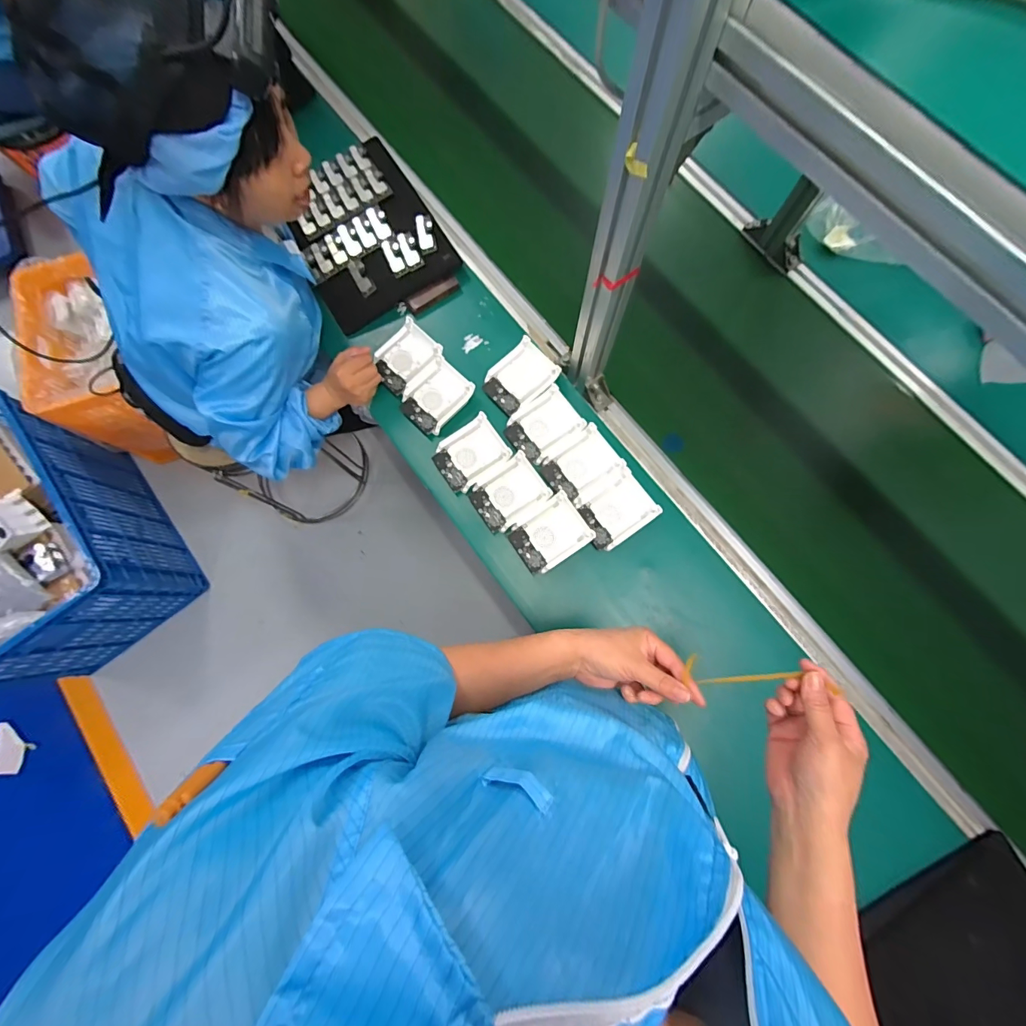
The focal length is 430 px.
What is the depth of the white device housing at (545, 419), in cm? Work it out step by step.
Edge pixels: (514, 448), (570, 403)
True size ≈ 11.5 cm
Size in pixels = √((570 - 514)² + (448 - 403)²) = 72 px
Depth = focal length × true size / size in pixels = 430 × 11.5 / 72 = 68.7 cm
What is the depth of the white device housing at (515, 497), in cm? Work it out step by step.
Edge pixels: (481, 518), (537, 472)
True size ≈ 11.4 cm
Size in pixels = √((537 - 481)² + (518 - 472)²) = 72 px
Depth = focal length × true size / size in pixels = 430 × 11.4 / 72 = 68.1 cm
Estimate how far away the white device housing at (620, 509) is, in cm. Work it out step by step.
Edge pixels: (593, 542), (649, 495)
True size ≈ 11.5 cm
Size in pixels = √((649 - 593)² + (542 - 495)²) = 73 px
Depth = focal length × true size / size in pixels = 430 × 11.5 / 73 = 67.7 cm
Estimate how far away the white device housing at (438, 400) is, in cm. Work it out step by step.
Edge pixels: (458, 371), (411, 422)
True size ≈ 11.5 cm
Size in pixels = √((458 - 411)² + (422 - 371)²) = 69 px
Depth = focal length × true size / size in pixels = 430 × 11.5 / 69 = 71.7 cm
